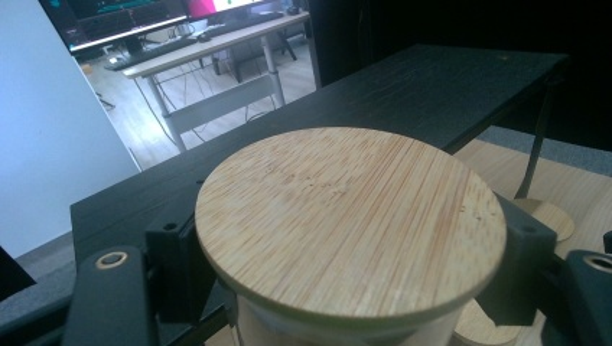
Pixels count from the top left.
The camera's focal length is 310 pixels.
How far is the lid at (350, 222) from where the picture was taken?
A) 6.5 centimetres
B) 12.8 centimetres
A
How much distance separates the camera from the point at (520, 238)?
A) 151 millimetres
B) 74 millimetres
B
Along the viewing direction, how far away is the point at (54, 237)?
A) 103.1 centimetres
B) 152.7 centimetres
B
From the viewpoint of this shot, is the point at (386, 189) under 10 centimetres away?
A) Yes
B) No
A
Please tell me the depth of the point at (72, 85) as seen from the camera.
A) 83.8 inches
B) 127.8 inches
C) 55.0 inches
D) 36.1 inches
C
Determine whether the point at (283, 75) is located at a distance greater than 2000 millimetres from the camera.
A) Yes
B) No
A
